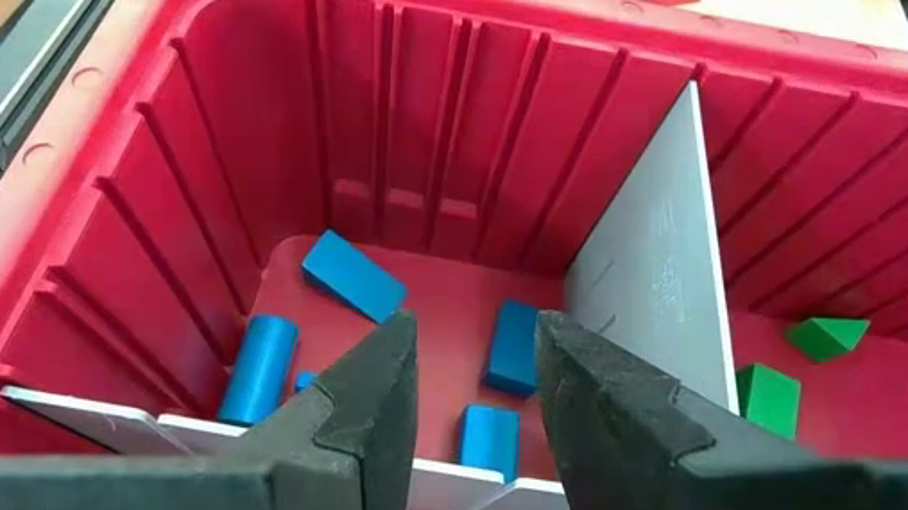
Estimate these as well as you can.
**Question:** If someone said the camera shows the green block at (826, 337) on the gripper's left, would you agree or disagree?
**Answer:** Disagree.

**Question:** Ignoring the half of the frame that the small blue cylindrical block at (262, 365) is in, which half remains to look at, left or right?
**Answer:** Right.

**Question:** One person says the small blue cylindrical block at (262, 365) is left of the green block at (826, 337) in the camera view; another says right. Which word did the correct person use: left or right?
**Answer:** Left.

